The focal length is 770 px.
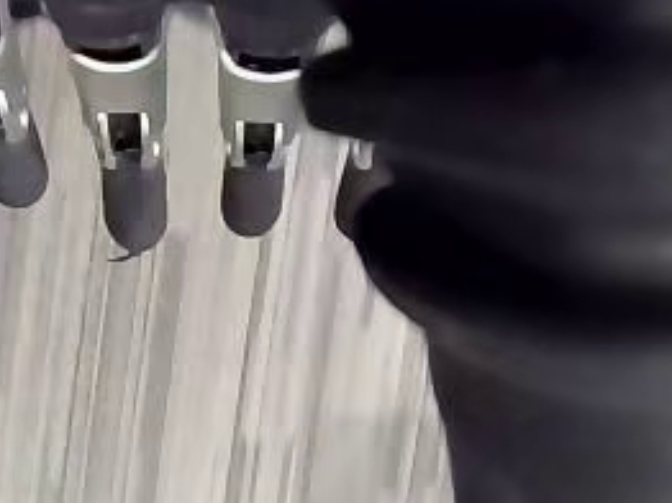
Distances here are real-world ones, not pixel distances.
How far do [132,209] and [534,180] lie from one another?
13.2cm

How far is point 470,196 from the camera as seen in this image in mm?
80

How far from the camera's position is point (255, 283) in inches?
30.58

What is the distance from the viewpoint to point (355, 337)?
877 mm

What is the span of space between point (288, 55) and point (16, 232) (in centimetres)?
51.3

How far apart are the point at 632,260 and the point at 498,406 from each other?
25 millimetres

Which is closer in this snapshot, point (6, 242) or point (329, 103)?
point (329, 103)

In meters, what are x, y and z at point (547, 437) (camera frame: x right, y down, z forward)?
(0.024, 0.021, 0.089)

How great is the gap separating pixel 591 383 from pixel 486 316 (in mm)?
12

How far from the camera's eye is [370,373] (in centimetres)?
89.5

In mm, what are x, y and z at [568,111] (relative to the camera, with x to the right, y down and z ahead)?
(18, -11, 66)

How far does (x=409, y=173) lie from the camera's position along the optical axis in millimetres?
86

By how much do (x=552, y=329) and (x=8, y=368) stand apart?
1.947 ft

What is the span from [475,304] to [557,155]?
0.020 m

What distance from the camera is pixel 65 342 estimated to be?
62.7 cm

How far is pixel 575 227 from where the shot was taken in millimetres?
74

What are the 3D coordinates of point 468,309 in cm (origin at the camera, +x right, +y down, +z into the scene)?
(1.3, 0.6, 8.2)

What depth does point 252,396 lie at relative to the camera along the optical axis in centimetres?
77.7

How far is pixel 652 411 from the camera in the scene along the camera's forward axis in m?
0.082
